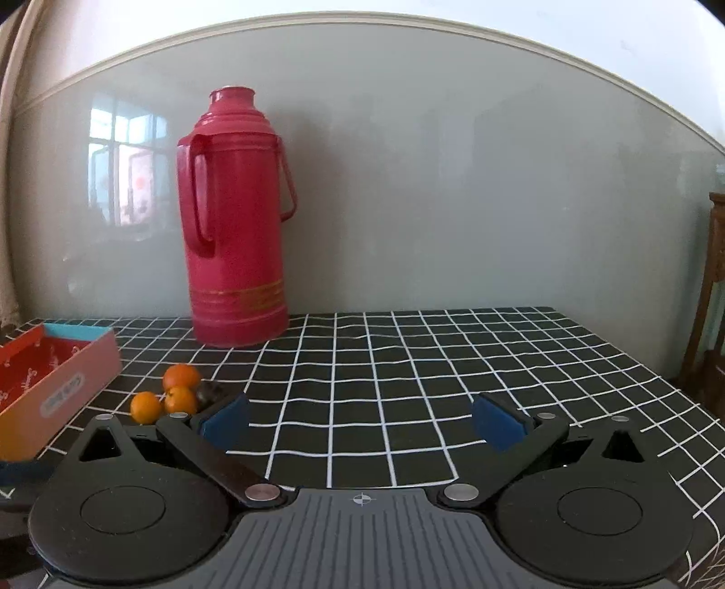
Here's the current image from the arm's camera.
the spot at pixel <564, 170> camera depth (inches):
21.5
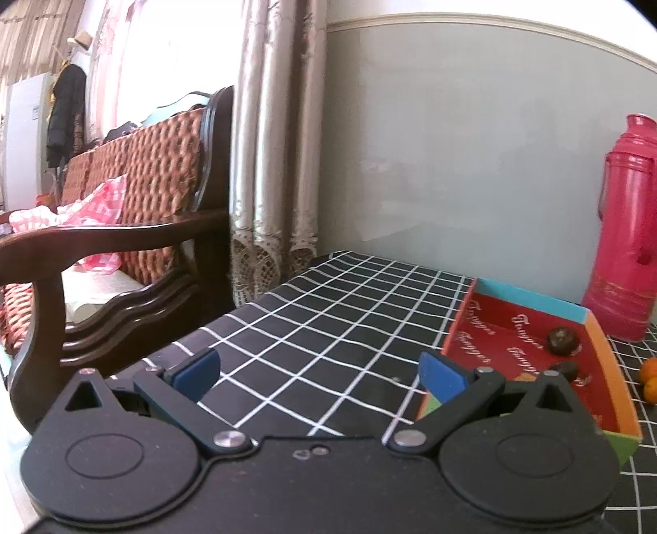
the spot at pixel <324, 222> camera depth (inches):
27.5
